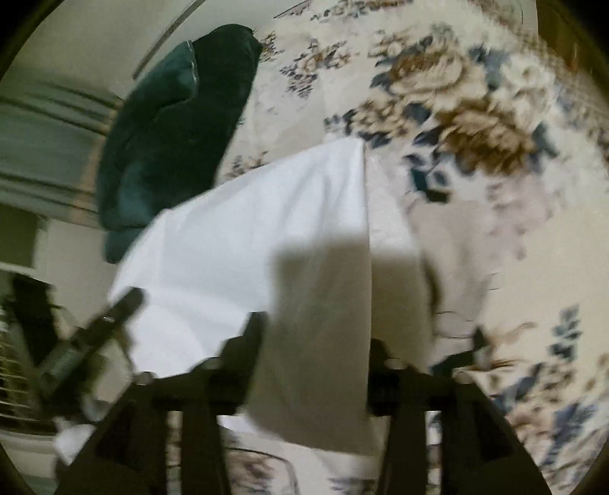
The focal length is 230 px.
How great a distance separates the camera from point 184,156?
0.431 metres

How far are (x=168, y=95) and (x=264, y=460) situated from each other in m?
0.899

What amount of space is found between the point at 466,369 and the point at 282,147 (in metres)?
0.417

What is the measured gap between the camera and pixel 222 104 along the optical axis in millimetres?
474

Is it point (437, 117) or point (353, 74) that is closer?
point (437, 117)

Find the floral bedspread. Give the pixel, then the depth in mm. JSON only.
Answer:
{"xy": [476, 114], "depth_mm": 220}

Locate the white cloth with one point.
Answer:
[236, 244]

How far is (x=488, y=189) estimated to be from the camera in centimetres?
21.9

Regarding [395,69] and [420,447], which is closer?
[420,447]

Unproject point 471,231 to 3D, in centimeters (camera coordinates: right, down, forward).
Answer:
(19.6, -3.6, 22.6)

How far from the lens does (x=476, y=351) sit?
204 millimetres

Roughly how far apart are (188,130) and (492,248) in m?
0.616

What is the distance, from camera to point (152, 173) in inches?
16.61

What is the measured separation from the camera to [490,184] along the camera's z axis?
217 millimetres

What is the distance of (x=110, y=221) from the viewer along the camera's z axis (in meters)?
0.488

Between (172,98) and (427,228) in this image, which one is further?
(172,98)

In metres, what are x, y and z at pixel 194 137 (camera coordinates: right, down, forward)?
(-0.256, -0.287, 0.440)

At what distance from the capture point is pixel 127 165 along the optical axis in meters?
0.446

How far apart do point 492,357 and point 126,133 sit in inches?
36.41
